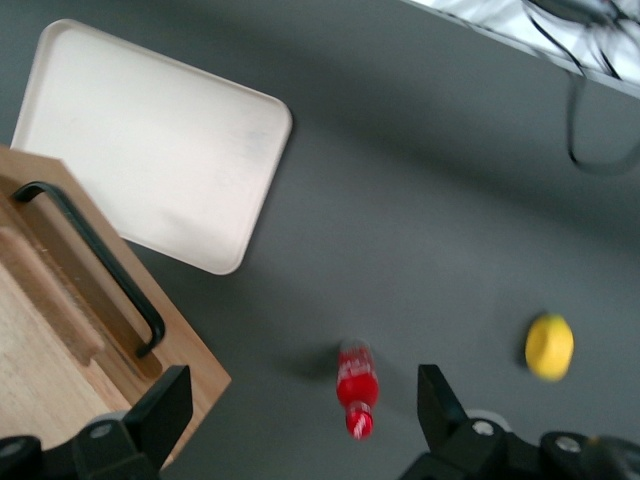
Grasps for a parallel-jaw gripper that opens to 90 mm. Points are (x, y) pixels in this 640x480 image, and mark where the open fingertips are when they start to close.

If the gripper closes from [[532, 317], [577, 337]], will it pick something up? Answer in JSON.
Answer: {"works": true}

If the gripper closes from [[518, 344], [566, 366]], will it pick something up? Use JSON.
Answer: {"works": true}

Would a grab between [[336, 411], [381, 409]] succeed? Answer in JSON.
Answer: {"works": true}

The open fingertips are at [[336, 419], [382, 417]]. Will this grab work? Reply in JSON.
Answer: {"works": true}

